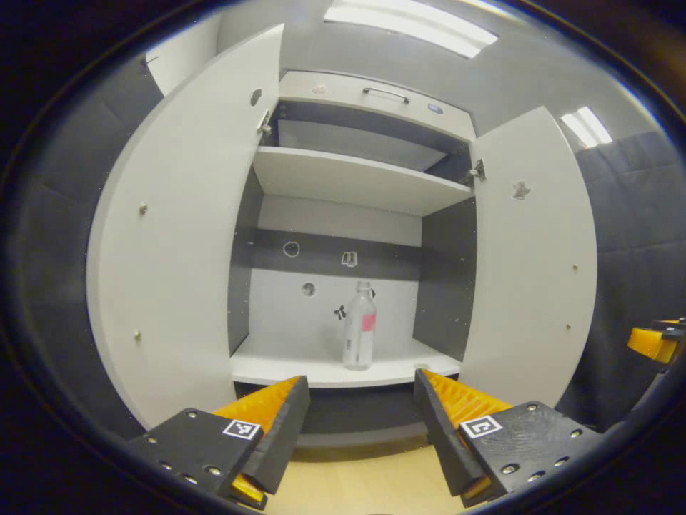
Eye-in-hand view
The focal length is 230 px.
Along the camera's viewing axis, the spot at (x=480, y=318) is 39.7 cm out.
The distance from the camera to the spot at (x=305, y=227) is 64.9 cm.
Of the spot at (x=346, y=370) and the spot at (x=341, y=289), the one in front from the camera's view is the spot at (x=346, y=370).
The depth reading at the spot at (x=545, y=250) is 26.2 cm.
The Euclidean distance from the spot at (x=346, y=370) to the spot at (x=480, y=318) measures 30.7 cm.
